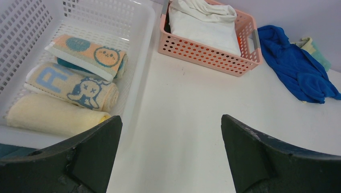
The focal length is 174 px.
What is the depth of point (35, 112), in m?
0.270
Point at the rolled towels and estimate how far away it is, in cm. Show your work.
Pixel: (72, 86)
Edges: (67, 101), (76, 73)
Span in pixels = √((76 − 67)² + (101 − 73)²) = 29 px
True span ≈ 5.4 cm
Distance from the camera = focal length × true span ÷ span in pixels = 174 × 5.4 ÷ 29 = 32.4 cm
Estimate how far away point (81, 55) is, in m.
0.325
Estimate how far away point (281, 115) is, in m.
0.520
